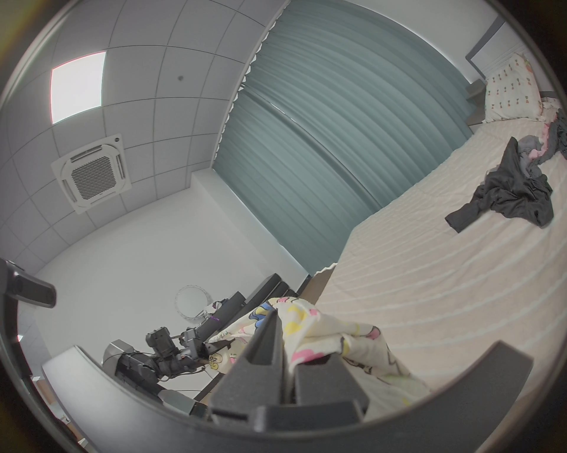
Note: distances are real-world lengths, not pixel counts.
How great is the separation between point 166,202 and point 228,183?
4.066 feet

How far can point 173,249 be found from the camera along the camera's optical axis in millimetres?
2093

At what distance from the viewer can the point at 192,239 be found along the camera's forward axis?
2332 millimetres

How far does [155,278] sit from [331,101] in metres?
3.185

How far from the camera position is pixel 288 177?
2.045 metres

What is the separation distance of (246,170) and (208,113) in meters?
1.083

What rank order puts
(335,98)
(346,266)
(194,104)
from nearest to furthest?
(346,266) < (335,98) < (194,104)

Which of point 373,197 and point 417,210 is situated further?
point 373,197

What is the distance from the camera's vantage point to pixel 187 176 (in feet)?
8.310

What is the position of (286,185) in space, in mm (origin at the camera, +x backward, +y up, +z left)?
(-2122, 582, -47)

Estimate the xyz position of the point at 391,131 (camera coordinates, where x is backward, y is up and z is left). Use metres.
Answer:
(-1.142, 0.926, -1.052)

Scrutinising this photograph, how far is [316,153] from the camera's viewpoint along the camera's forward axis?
66.14 inches

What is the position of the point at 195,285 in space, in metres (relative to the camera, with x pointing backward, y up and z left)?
(-2.001, -0.879, 1.295)

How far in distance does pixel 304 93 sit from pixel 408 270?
1.937m

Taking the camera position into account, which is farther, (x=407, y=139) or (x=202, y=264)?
(x=202, y=264)

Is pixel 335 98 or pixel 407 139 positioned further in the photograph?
pixel 335 98

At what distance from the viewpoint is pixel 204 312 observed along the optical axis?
1.789 meters

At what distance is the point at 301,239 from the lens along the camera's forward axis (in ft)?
7.951

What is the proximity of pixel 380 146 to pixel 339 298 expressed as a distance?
4.800 ft

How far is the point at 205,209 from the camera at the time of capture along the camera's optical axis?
8.893 ft

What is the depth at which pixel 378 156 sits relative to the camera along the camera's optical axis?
1.320m

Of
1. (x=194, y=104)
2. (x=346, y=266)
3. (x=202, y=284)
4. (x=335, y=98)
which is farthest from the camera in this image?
(x=202, y=284)

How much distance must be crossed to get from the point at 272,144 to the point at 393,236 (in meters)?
1.829
